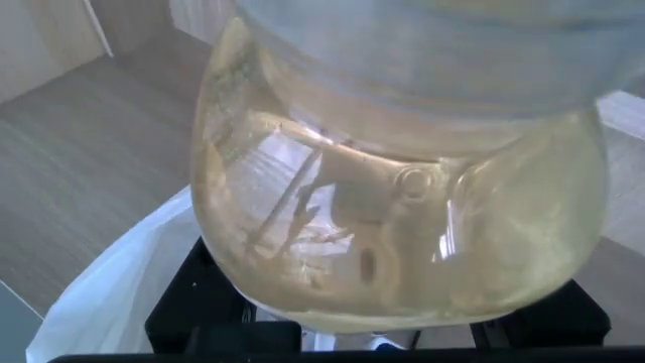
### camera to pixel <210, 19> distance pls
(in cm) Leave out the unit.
55.5

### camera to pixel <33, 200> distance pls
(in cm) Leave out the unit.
40.2

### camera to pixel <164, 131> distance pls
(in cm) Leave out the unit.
48.6

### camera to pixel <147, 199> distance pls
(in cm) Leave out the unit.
41.7

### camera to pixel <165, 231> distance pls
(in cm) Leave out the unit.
33.2

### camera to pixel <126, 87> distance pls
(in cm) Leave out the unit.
53.5

